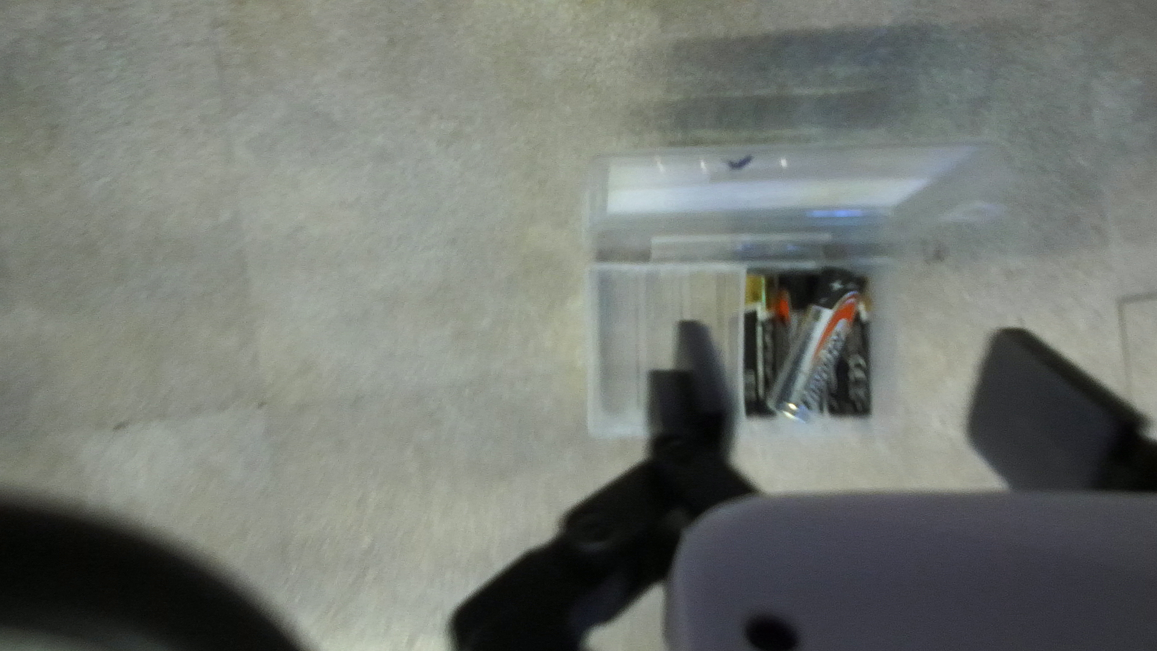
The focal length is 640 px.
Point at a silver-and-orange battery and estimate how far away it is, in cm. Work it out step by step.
Location: (825, 326)
Edges: (788, 416), (844, 270)
Apparent span = √((844 − 788)² + (416 − 270)²) = 156 px
Real span ≈ 4.9 cm
Depth = focal length × real span ÷ apparent span = 640 × 4.9 ÷ 156 = 20.1 cm
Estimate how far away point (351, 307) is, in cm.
23.0
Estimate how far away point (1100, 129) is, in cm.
22.3
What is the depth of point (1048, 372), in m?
0.130
